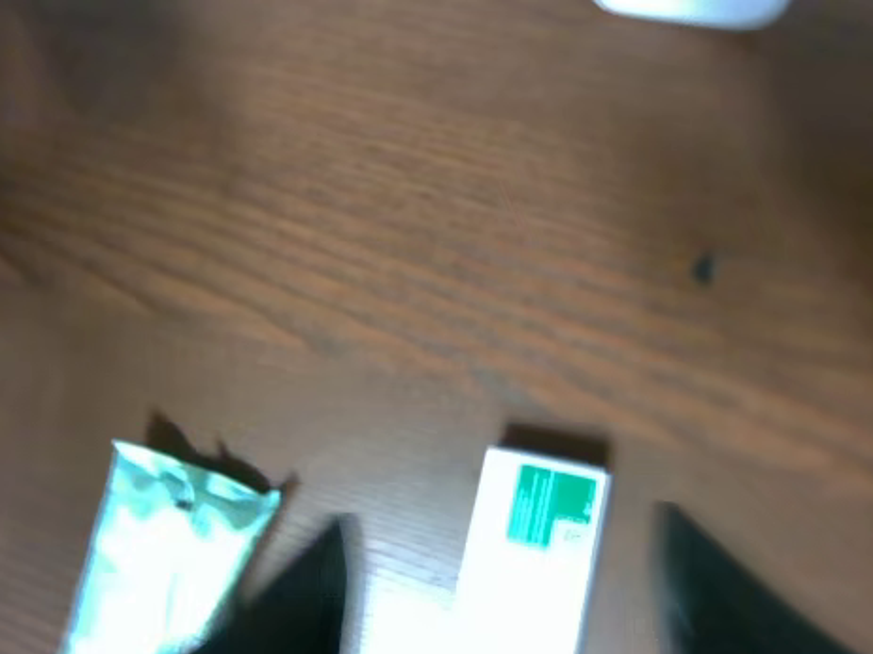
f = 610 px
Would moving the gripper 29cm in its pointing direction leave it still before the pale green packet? no
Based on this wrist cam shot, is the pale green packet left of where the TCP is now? yes
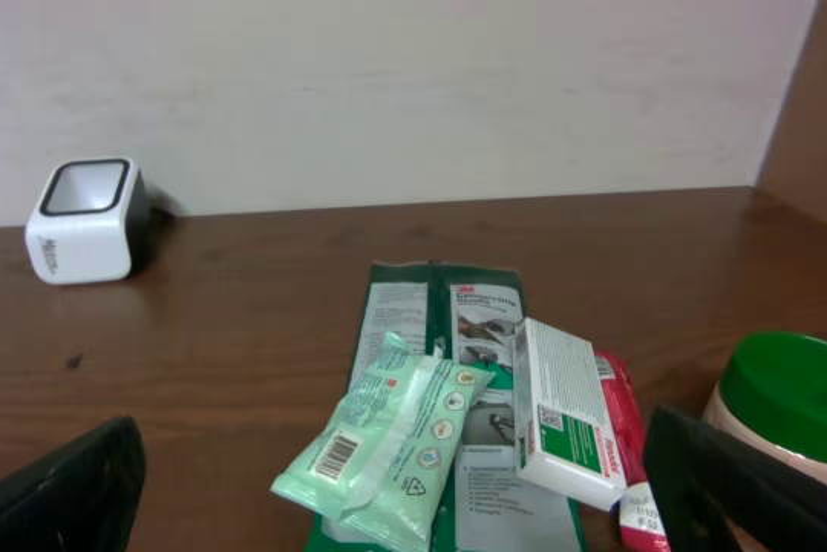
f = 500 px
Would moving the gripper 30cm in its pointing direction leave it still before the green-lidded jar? no
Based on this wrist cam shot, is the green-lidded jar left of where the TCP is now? no
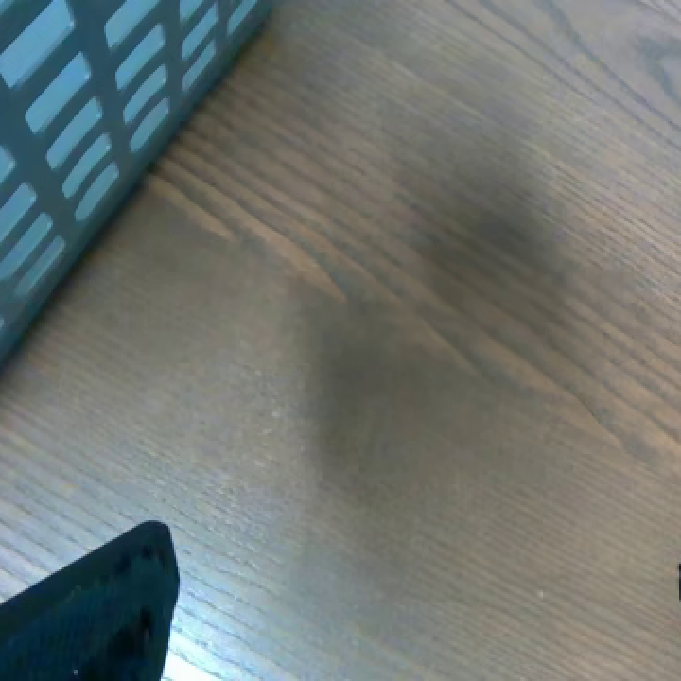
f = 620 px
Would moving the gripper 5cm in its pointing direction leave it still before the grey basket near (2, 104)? yes
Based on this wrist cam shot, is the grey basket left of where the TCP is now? yes
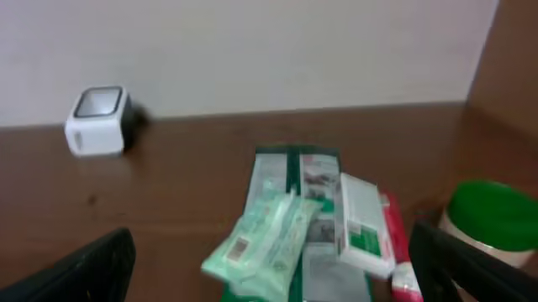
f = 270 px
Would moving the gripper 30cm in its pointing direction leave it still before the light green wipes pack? no
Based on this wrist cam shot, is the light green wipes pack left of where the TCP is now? yes
